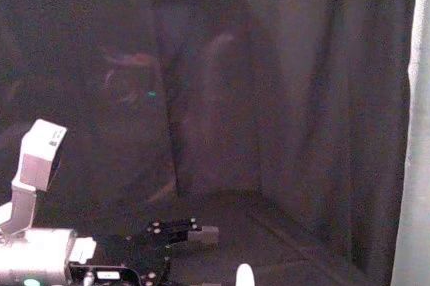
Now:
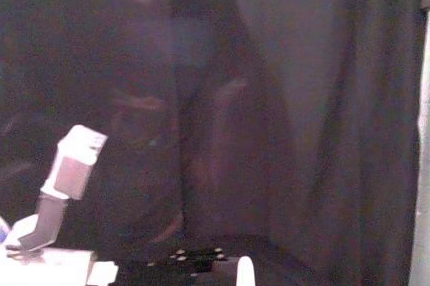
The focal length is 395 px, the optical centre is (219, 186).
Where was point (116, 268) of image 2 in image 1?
[94, 244]
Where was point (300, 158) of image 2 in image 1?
[289, 112]
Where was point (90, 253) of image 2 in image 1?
[70, 231]
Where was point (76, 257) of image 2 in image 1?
[56, 236]
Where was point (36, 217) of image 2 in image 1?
[11, 206]
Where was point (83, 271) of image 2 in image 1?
[63, 249]
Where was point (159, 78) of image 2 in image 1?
[141, 37]
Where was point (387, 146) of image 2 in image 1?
[377, 97]
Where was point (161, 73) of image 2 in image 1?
[143, 32]
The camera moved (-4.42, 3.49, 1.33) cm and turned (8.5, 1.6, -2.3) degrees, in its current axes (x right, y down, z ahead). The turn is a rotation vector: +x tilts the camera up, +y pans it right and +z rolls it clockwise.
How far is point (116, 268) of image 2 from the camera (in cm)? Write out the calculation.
Same point in image 1: (94, 244)
Lens distortion: small
With the camera's turn undone = (94, 244) rotated by (-8.5, -1.6, 2.3) degrees = (74, 301)
Disparity in x = 74 - 116 = -42 px
Pixels from centre = 74 - 219 = -145 px
Depth = (focal length * move right - pixels from centre * move ahead) / disparity = (395 * (-4.42) - (-145) * 1.33) / (-42) = (-1745.9 - (-192.85)) / (-42) = -1553.05 / (-42) = 37.0 cm
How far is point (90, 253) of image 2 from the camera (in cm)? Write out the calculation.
Same point in image 1: (70, 231)
Lens distortion: small
With the camera's turn undone = (70, 231) rotated by (-8.5, -1.6, 2.3) degrees = (50, 286)
Disparity in x = 50 - 90 = -40 px
Pixels from centre = 50 - 219 = -169 px
Depth = (focal length * move right - pixels from centre * move ahead) / disparity = (395 * (-4.42) - (-169) * 1.33) / (-40) = (-1745.9 - (-224.77)) / (-40) = -1521.13 / (-40) = 38.0 cm
